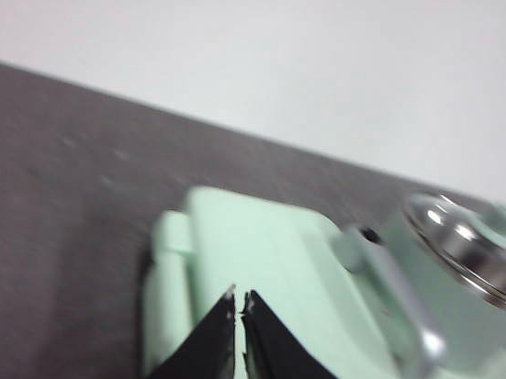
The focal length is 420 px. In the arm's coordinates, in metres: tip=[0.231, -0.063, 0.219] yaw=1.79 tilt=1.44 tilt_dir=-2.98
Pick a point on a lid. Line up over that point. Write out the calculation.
Lid: pixel (475, 243)
Where the gripper would land: below the image
Gap right in the image ≈ 0.237 m
Gap up in the image ≈ 0.215 m
Image right, in the arm's axes = (cos(yaw), sin(yaw)) = (cos(1.79), sin(1.79)) = (-0.217, 0.976)
Image up, in the arm's axes = (-sin(yaw), cos(yaw)) = (-0.976, -0.217)
Move = gap right × image right + gap up × image up = 0.237 × (-0.217, 0.976) + 0.215 × (-0.976, -0.217) = (-0.261, 0.185) m
Target = tip + move = (0.231, -0.063) + (-0.261, 0.185) = (-0.030, 0.122) m
Distance to move = √((-0.261)² + 0.185²) = 0.320 m
Already lined up (within 0.02 m)? 0.320 ≥ 0.02, so no
